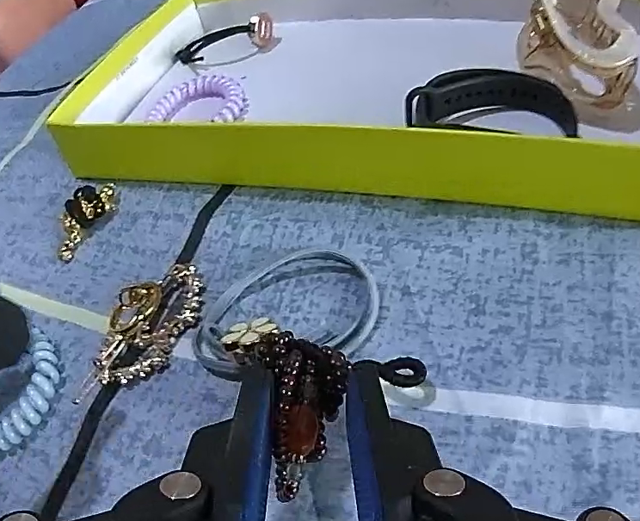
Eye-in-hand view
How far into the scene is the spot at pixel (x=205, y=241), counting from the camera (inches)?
7.5 inches
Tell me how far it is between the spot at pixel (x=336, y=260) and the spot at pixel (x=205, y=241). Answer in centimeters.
5.1 centimeters
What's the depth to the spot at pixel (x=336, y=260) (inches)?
6.8 inches
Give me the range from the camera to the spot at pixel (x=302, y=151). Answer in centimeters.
18.0 centimeters
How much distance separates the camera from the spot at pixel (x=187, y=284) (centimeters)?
17.5 centimeters
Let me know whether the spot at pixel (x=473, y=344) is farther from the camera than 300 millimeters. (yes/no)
No
